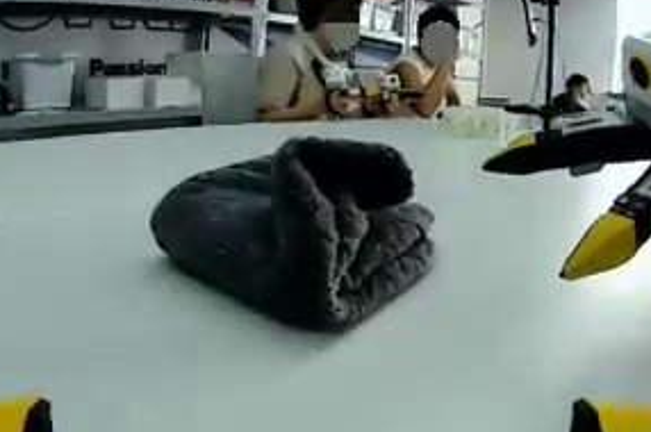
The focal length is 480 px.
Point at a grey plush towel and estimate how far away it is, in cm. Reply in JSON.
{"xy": [310, 230], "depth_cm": 28.1}
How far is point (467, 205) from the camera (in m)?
0.61
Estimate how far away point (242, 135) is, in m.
1.14
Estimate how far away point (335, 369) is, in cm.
24.8
